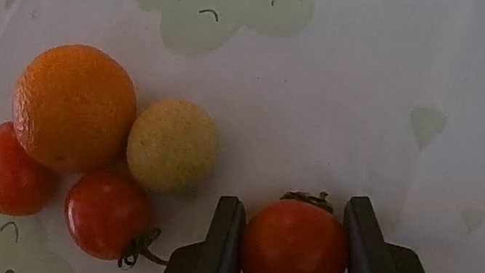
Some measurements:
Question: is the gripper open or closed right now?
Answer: The jaws are partly open, with one on either side of a red tomato.

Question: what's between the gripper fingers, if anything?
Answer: a red tomato

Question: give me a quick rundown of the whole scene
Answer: A dark two-fingered gripper is at the bottom edge with a red tomato between its fingers. On the left is a cluster of an orange, a yellowish-tan round item and two red round items, at least one of them a tomato with a green stem. Everything sits on a pale surface with light green printed shapes.

Question: Find the distance between the red tomato at <294, 250> and the thing at <173, 144>. Answer in a sentence.
Answer: The real-world distance between the red tomato at <294, 250> and the thing at <173, 144> is approximately 43 mm.

Question: Do you know how wide the thing at <173, 144> is? Answer in a sentence.
Answer: From the image, the width of the thing at <173, 144> is estimated at 26 mm.

